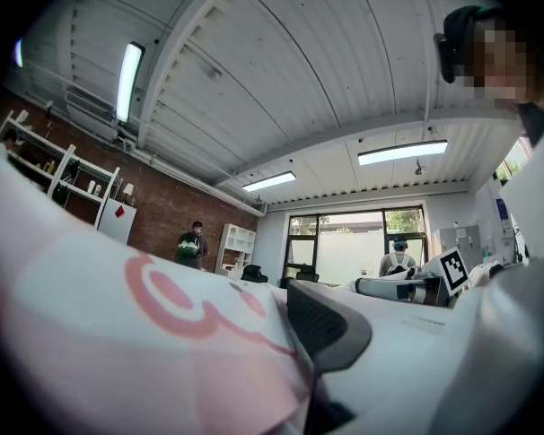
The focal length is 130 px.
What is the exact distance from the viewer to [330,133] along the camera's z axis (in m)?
1.515

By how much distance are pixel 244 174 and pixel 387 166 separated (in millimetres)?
2665

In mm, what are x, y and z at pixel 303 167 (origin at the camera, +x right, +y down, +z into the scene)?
(592, -945, 2407)

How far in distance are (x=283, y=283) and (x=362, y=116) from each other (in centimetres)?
380.5

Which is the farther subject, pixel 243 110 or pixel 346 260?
pixel 346 260

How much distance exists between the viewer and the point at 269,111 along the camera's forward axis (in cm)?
143.9

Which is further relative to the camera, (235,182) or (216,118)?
(235,182)

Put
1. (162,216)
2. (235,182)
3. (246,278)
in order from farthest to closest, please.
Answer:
(235,182), (162,216), (246,278)

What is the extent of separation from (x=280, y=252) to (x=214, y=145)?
10.075 ft

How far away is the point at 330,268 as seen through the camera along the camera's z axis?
10.172 ft

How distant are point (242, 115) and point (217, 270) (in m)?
3.344

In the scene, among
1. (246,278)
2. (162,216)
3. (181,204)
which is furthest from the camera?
(181,204)

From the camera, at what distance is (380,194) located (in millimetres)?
2497

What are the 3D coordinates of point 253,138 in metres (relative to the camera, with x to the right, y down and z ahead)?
(-0.289, -1.222, 1.916)

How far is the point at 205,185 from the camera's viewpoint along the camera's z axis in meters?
2.905

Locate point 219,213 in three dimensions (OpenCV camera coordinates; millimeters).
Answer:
(-1438, -125, 3579)

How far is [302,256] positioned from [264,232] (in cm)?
143.7

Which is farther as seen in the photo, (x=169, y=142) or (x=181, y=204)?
(x=181, y=204)

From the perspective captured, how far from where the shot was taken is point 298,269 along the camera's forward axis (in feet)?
11.854

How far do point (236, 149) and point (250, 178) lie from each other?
35.39 inches

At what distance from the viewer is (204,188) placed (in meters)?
3.024

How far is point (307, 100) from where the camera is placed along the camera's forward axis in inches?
48.00

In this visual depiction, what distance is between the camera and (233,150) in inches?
87.19
